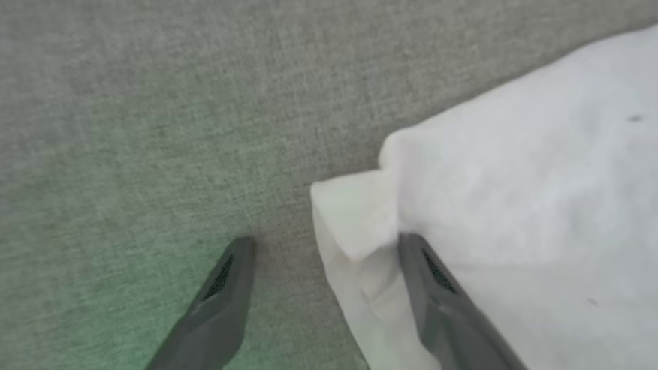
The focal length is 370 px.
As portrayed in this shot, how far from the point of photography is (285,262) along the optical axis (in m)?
0.10

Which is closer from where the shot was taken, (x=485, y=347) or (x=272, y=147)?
(x=485, y=347)

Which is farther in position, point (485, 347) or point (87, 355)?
point (87, 355)

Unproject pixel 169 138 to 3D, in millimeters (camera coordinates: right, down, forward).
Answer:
(-41, -12, 95)

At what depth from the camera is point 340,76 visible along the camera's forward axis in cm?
10.0

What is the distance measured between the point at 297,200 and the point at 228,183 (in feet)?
0.06

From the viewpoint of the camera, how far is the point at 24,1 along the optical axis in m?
0.09

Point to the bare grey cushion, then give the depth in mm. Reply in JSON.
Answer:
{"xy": [40, 118], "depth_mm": 91}

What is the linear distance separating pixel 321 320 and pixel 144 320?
0.05 metres

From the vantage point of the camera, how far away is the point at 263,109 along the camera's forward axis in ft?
0.32

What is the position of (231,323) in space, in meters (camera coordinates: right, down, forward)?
(-0.021, 0.030, 0.078)

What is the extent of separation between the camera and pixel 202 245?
98 mm

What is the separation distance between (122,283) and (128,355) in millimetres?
20

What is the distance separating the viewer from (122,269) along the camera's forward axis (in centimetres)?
9.6

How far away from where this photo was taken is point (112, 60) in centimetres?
9.2

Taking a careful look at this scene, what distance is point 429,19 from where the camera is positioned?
0.334 ft
